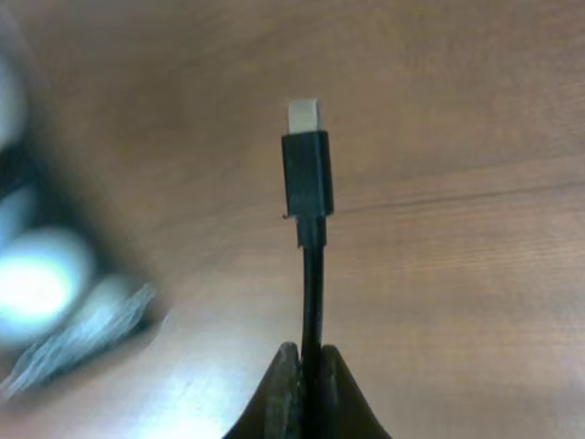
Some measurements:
[request] What's the camera depth reading for the point at <172, 316>? Measure in cm.
[reply] about 35.1 cm
[request] Is the point at <439, 382> nearer to the camera than the point at <150, 378>, or the other way round?
[reply] the point at <439, 382>
[request] From the camera, how far is the point at <544, 299>? Measure in cm.
[reply] about 22.2 cm
[request] What is the direct line distance between the point at <328, 56> and the point at <150, 378>? Measure in cm.
[reply] about 31.7 cm
[request] Looking at this photo, what's the depth of the point at <271, 217>? Measure in cm.
[reply] about 29.9 cm
[request] Which is the far one, the point at <155, 124> or the point at <328, 56>?
[reply] the point at <155, 124>
